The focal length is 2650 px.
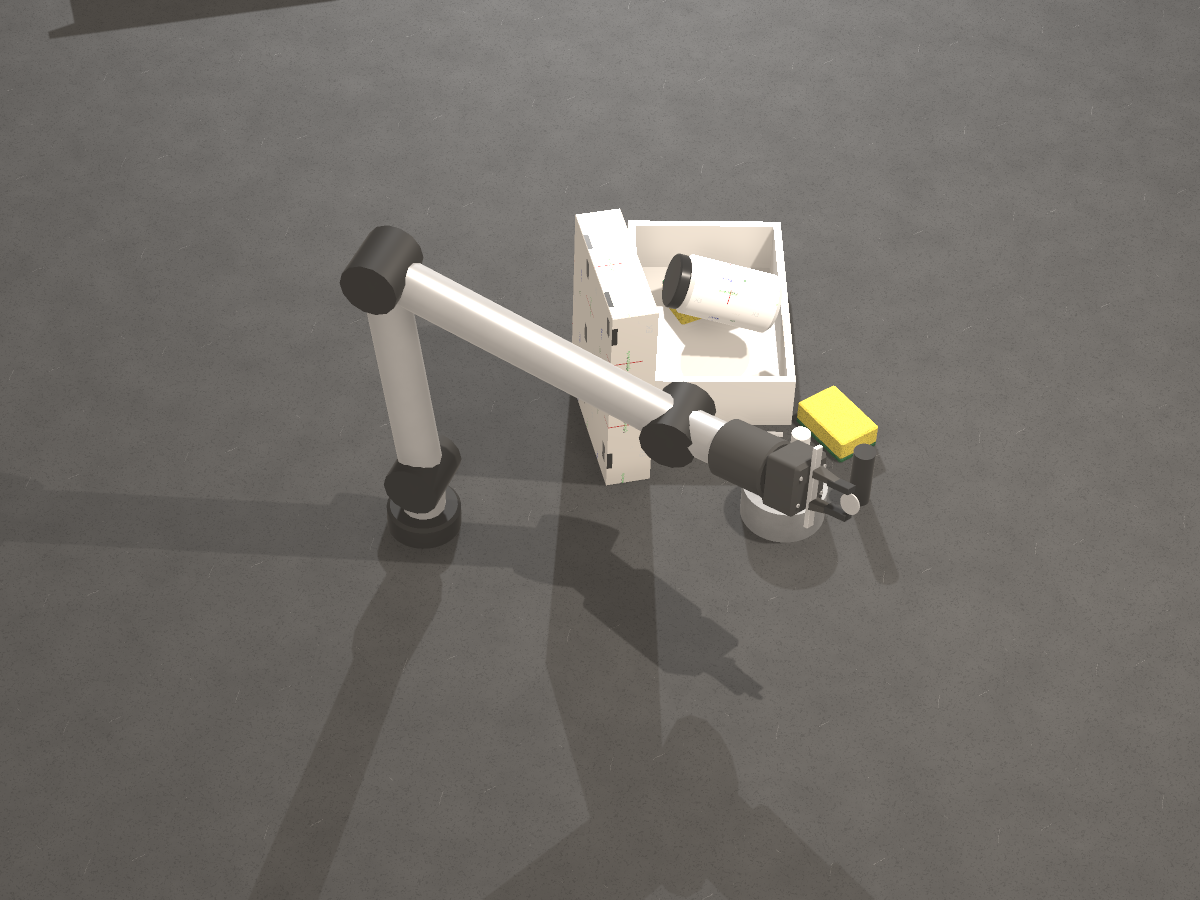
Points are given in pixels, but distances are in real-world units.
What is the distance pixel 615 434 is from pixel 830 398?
0.301 meters

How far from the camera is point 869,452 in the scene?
10.405 ft

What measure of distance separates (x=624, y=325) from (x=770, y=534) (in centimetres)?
32.6

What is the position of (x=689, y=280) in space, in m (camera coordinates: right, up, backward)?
(0.111, 0.210, -3.283)

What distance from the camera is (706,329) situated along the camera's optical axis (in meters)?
3.429

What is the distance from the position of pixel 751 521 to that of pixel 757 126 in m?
0.771

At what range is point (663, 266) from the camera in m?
3.510

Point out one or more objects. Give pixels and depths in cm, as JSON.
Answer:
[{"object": "box", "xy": [613, 331], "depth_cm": 304.9}, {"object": "jar", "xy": [722, 292], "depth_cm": 329.2}]

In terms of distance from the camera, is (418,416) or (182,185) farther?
(182,185)

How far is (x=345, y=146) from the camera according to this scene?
3.673m

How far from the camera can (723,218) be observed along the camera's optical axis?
3.587 metres

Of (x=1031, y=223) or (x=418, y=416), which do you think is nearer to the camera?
(x=418, y=416)

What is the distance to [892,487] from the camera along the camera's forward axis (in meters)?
3.245

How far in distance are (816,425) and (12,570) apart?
988mm

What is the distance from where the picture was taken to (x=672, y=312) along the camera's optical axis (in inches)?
135.67

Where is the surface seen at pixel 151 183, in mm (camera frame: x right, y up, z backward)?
(-610, 363, -3607)

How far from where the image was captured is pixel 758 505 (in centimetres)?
315.2

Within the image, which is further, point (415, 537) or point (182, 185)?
point (182, 185)
